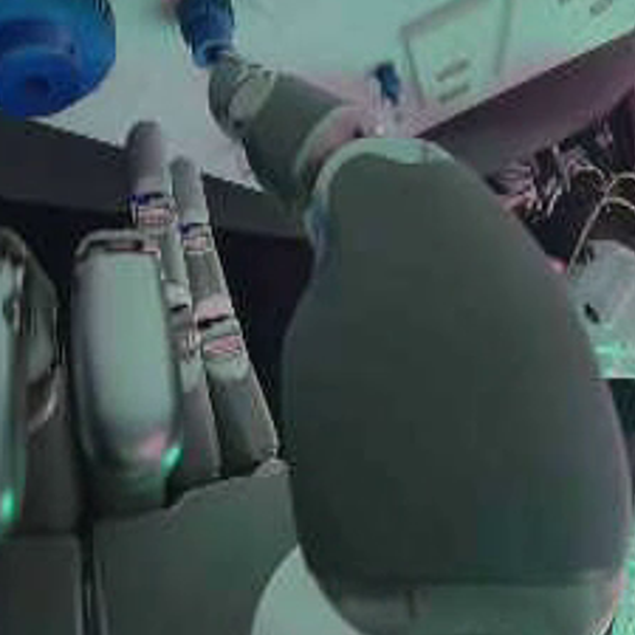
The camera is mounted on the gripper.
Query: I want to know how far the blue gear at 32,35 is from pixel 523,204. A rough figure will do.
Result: around 1.70 m
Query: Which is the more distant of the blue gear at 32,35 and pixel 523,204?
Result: pixel 523,204
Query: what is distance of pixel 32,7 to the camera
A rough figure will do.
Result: around 0.08 m
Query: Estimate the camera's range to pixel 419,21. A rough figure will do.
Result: around 0.17 m
